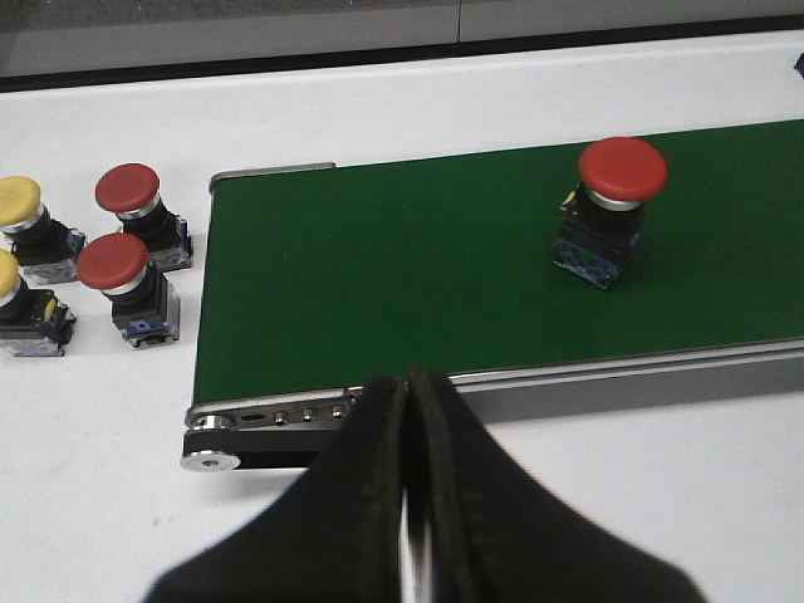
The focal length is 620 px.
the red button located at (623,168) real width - 3.9 cm
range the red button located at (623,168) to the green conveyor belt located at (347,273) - 15.3 cm
